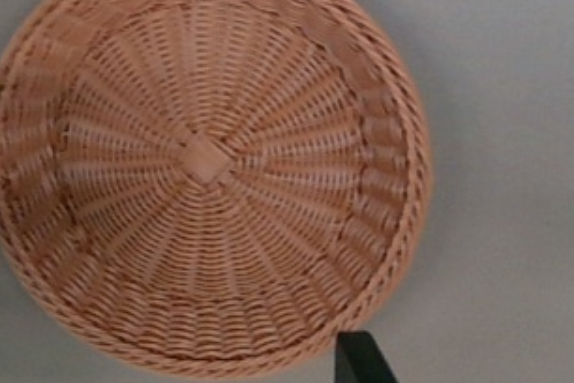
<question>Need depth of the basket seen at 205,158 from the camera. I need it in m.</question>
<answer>About 0.511m.</answer>
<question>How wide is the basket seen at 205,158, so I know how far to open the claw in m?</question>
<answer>About 0.292m.</answer>
